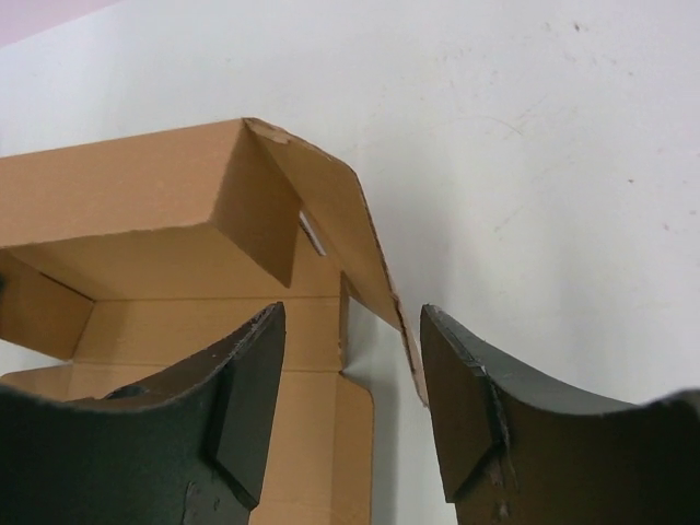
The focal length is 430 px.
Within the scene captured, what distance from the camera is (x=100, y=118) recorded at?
0.495 m

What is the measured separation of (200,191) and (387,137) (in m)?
0.218

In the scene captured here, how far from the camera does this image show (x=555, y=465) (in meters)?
0.055

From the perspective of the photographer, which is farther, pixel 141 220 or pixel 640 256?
pixel 640 256

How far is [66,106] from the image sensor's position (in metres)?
0.522

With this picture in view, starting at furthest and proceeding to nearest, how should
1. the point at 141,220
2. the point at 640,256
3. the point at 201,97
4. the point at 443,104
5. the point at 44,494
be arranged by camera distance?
1. the point at 201,97
2. the point at 443,104
3. the point at 640,256
4. the point at 141,220
5. the point at 44,494

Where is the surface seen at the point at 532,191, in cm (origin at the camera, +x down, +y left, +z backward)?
(-5.4, -13.0, -31.2)

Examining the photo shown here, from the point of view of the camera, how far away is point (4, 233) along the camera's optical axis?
20.8 cm

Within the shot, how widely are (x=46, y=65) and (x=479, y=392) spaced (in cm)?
71.0

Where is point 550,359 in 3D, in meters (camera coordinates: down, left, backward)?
(0.061, -0.127, -0.276)

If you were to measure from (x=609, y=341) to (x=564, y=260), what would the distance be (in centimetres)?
5.9

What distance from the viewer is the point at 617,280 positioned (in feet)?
0.911

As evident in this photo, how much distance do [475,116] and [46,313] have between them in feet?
1.288

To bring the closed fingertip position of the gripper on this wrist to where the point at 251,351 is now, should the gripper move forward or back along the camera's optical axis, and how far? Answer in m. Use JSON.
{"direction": "back", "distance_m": 0.048}

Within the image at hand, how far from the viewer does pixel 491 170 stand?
0.327 metres

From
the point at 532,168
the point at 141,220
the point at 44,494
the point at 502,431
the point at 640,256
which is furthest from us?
the point at 532,168

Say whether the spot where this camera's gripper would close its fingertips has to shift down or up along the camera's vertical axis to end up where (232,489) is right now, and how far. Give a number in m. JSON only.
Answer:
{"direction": "down", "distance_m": 0.029}

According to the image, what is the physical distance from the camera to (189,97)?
1.496 feet

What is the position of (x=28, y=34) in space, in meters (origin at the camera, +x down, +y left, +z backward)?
(-0.327, 0.461, -0.599)

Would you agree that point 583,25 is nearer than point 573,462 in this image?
No

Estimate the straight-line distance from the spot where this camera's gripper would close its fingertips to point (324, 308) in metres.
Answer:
0.187

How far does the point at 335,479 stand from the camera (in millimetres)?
291

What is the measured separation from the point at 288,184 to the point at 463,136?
0.582 ft

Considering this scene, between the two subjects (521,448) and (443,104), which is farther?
(443,104)

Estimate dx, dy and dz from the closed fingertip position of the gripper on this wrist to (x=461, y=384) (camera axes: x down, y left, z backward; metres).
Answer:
(0.009, -0.024, 0.057)

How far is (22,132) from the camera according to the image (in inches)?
20.97

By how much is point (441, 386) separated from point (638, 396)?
0.696ft
